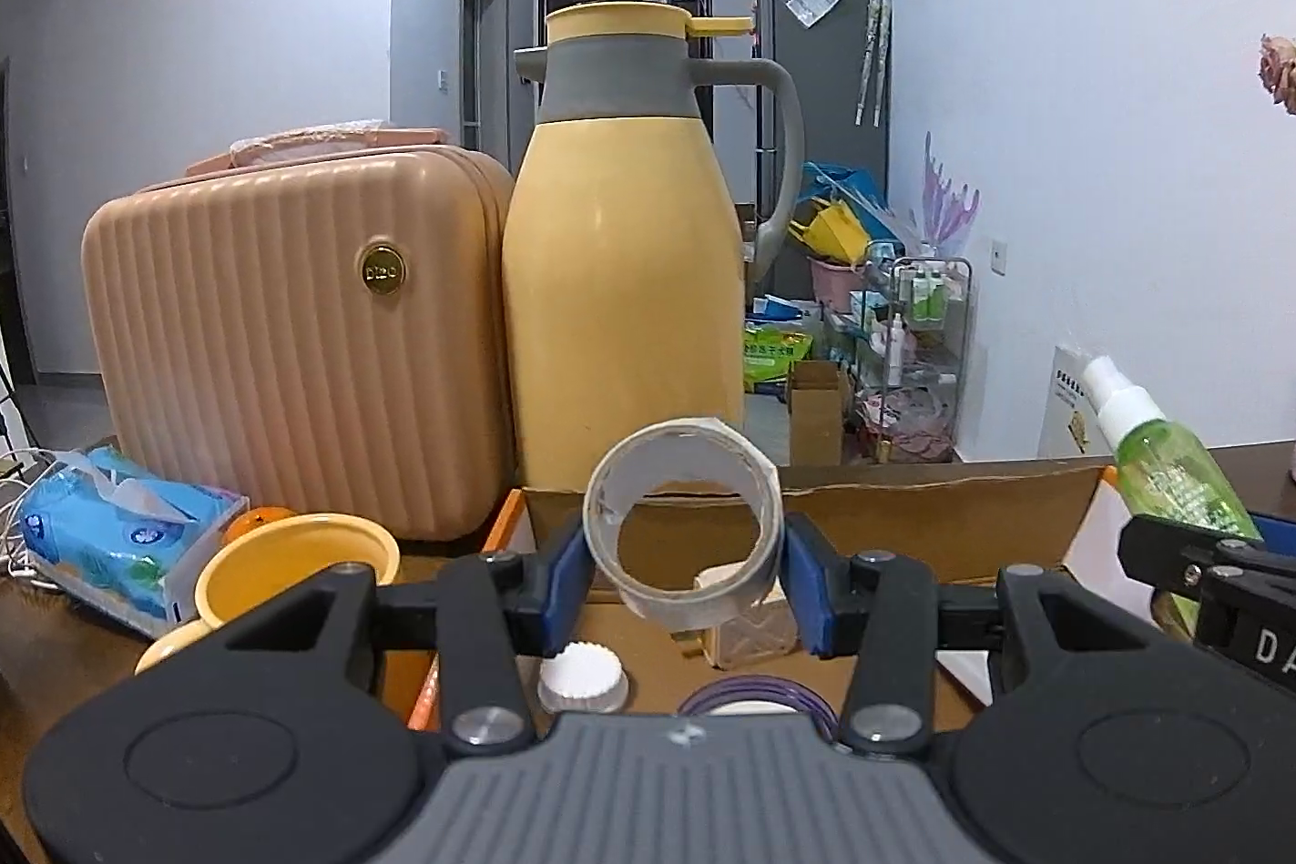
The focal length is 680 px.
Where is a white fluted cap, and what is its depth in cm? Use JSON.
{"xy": [582, 676], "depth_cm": 27.0}
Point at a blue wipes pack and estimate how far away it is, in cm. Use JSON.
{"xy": [119, 527], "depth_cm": 26.4}
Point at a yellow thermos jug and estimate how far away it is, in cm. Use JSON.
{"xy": [624, 260], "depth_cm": 33.5}
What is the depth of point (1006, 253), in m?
1.616
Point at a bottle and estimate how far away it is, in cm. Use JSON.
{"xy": [1166, 471], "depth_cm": 15.9}
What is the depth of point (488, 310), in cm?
35.7
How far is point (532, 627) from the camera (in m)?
0.100
